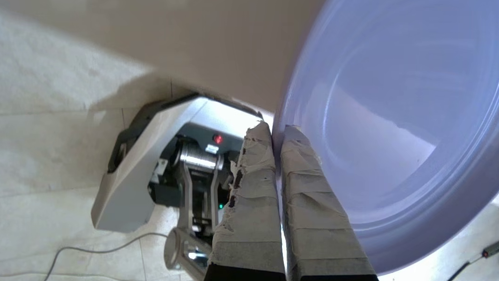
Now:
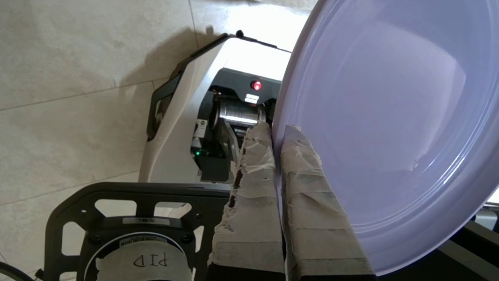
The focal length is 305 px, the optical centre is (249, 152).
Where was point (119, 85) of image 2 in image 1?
[89, 108]
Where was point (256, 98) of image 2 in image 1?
[215, 149]
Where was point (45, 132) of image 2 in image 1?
[5, 142]
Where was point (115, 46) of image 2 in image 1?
[90, 73]
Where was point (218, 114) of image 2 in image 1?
[179, 156]
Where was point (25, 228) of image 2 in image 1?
out of view
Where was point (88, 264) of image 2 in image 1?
out of view
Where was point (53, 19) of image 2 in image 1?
[30, 41]
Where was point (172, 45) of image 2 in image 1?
[147, 80]
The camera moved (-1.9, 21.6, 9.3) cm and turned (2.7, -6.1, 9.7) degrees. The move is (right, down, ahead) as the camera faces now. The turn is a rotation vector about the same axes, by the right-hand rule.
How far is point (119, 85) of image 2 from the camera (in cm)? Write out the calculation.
In image 1: (89, 108)
Lens distortion: small
Without the rotation = (89, 108) rotated by (-2.7, 6.1, -9.7) degrees = (125, 148)
Parallax in y = 148 − 85 = 63 px
Pixels from centre = 148 − 152 = -4 px
Depth = (focal length × move down − pixels from centre × move ahead) ÷ parallax = (305 × 21.6 − (-4) × 9.3) ÷ 63 = (6588 − (-37.2)) ÷ 63 = 6625.2 ÷ 63 = 105.2 cm
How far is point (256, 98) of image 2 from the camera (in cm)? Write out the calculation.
In image 1: (215, 149)
Lens distortion: small
Without the rotation = (215, 149) rotated by (-2.7, 6.1, -9.7) degrees = (249, 166)
Parallax in y = 166 − 98 = 68 px
Pixels from centre = 166 − 152 = 14 px
Depth = (focal length × move down − pixels from centre × move ahead) ÷ parallax = (305 × 21.6 − 14 × 9.3) ÷ 68 = (6588 − 130.2) ÷ 68 = 6457.8 ÷ 68 = 95.0 cm
